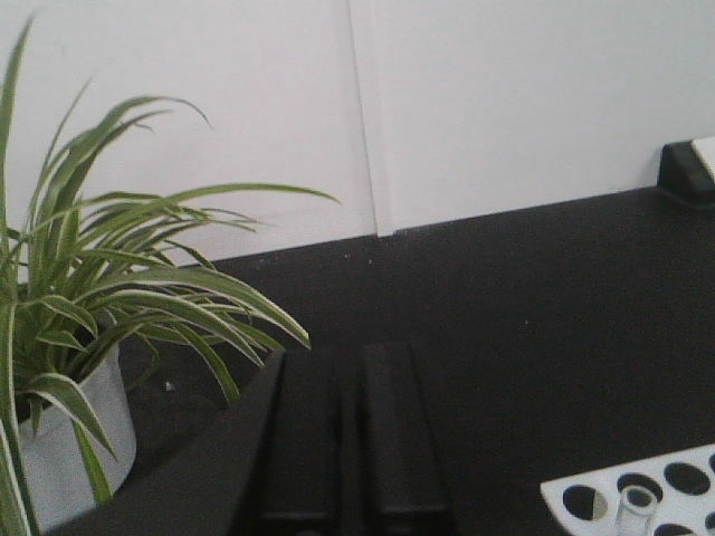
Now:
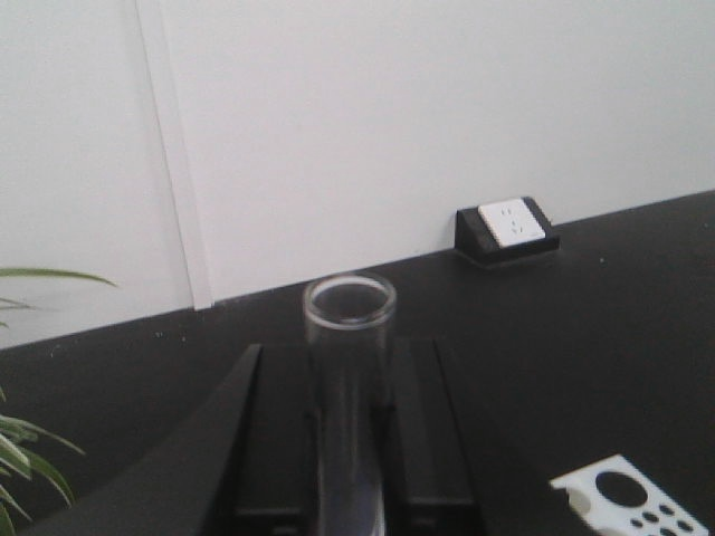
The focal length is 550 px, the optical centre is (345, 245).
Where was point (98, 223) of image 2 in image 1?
[298, 151]
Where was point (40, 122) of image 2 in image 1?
[254, 55]
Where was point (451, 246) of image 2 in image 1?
[654, 183]
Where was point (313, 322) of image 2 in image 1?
moved
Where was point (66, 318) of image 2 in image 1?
[268, 237]
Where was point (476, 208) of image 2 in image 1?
[689, 142]
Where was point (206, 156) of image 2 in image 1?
[397, 86]
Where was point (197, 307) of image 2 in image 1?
[380, 234]
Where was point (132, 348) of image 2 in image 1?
[325, 267]
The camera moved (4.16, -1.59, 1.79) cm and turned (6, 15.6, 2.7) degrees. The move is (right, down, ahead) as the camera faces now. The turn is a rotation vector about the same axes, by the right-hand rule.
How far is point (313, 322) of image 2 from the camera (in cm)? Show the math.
Same point in image 1: it moved, so can't triangulate
Depth ≈ 9.7 cm
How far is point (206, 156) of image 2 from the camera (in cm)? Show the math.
Same point in image 1: (397, 86)
Lens distortion: small
Without the rotation = (397, 86) rotated by (-6, -15.6, -2.7) degrees = (240, 147)
Shift in x = 240 - 206 = 34 px
Pixels from centre = 240 - 345 = -105 px
Depth = (focal length × move right - pixels from centre × move ahead) / shift = (550 × 4.16 - (-105) × 1.79) / 34 = (2288 - (-187.95)) / 34 = 2475.95 / 34 = 72.8 cm
